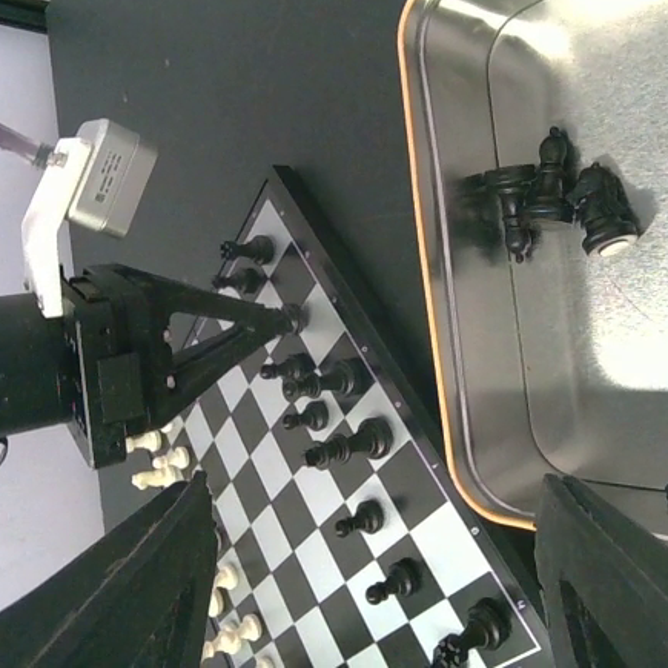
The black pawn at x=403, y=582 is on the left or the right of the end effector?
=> right
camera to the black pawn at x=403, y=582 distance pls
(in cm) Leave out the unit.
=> 27.3
